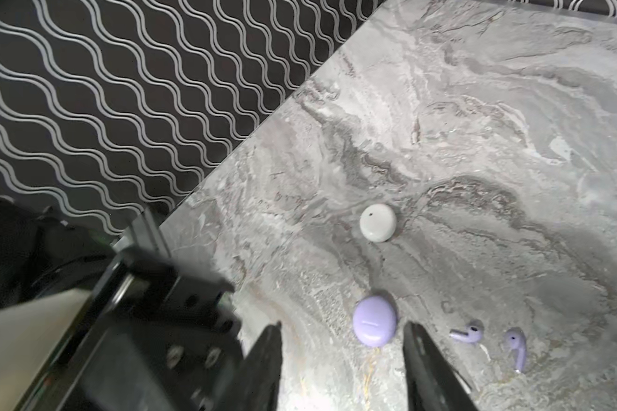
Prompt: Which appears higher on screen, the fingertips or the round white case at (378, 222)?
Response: the round white case at (378, 222)

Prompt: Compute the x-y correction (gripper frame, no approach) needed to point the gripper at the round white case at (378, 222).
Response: 49 mm to the right, 159 mm down

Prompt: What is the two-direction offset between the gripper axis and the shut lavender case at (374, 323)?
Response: 37 mm to the right, 213 mm down

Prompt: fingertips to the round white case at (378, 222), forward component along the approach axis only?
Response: ~269 mm

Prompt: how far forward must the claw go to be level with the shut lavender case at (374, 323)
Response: ~172 mm

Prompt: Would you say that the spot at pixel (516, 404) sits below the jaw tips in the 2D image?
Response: yes

